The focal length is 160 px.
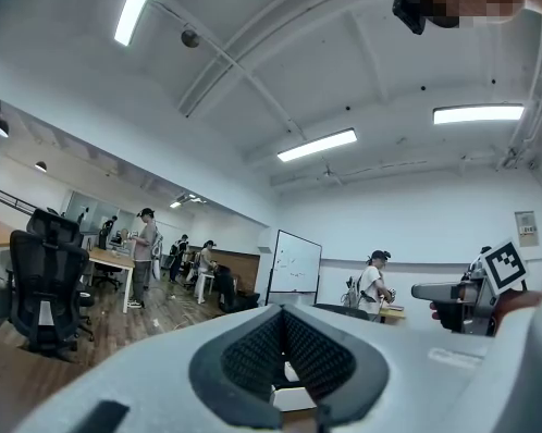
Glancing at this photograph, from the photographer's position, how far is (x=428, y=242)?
188.9 centimetres

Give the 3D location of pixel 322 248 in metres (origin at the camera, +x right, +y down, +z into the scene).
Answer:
(1.016, 0.627, 3.091)

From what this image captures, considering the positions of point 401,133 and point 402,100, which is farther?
point 401,133

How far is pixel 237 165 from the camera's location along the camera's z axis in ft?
11.20

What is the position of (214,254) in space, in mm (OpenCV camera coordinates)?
(-1992, 1315, 5570)

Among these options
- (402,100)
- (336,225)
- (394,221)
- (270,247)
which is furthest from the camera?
(270,247)

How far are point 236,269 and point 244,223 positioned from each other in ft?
4.58

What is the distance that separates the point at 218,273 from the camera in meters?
2.45

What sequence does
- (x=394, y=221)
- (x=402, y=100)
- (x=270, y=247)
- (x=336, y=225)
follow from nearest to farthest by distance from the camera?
(x=402, y=100)
(x=394, y=221)
(x=336, y=225)
(x=270, y=247)

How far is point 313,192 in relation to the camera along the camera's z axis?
12.026ft

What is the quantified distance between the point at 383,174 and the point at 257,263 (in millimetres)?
3534

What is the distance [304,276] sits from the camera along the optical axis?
2599 mm

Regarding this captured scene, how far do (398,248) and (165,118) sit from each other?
4.38 metres

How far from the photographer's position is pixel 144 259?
2.31 metres

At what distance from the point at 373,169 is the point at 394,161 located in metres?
0.40

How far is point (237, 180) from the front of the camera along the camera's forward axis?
3.40m

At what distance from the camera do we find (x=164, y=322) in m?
1.91

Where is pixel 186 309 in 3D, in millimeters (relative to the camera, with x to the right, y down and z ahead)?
(-1647, 1772, 2701)

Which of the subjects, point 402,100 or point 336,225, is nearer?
point 402,100

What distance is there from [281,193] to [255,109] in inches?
89.61

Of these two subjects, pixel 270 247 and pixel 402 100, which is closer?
pixel 402 100

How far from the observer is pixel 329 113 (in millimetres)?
2184

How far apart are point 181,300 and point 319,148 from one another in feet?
13.02
